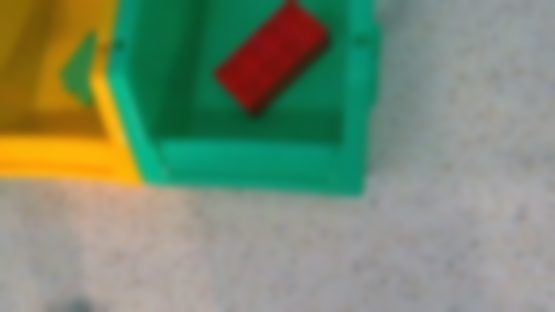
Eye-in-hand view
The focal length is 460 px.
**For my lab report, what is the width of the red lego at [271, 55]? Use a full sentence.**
The estimated width of the red lego at [271, 55] is 36 millimeters.

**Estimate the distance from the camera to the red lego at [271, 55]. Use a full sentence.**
The camera sees the red lego at [271, 55] at a depth of 260 millimeters.

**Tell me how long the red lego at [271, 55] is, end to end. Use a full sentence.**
The length of the red lego at [271, 55] is about 63 millimeters.

